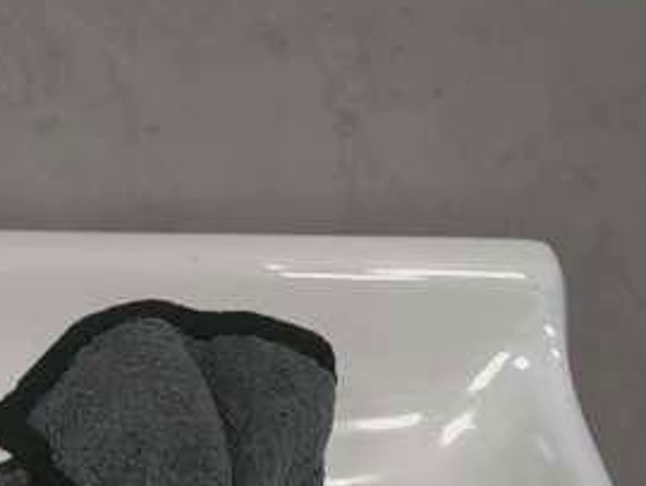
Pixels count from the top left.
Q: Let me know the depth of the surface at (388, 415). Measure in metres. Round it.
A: 0.33 metres
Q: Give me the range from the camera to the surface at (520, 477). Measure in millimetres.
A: 302 millimetres
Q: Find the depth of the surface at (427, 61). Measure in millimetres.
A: 324 millimetres
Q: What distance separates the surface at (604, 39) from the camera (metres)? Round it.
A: 0.33 metres
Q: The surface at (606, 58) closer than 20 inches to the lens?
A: Yes
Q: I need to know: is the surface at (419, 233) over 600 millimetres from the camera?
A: No
